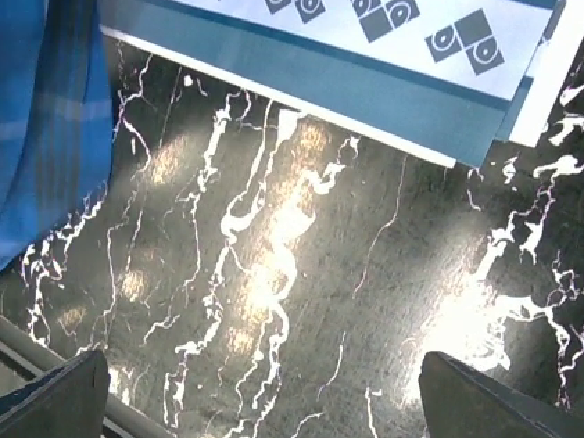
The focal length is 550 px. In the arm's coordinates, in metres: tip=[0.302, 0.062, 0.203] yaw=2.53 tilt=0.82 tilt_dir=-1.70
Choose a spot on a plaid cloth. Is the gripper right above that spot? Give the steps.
Plaid cloth: pixel (21, 124)
Where the gripper would land: (411, 272)
Gap right in the picture: about -0.271 m
Gap up in the picture: about 0.098 m
Picture right, in the arm's axes = (cos(yaw), sin(yaw)) = (cos(2.53), sin(2.53)) = (-0.819, 0.574)
Picture up, in the arm's axes = (-sin(yaw), cos(yaw)) = (-0.574, -0.819)
Move = gap right * picture right + gap up * picture up = -0.271 * (-0.819, 0.574) + 0.098 * (-0.574, -0.819) = (0.166, -0.236) m
Goal = tip + move = (0.302, 0.062) + (0.166, -0.236) = (0.468, -0.174) m
Length of the move = sqrt(0.166^2 + (-0.236)^2) = 0.289 m
Lined up (within 0.02 m)? 0.289 >= 0.02, so no
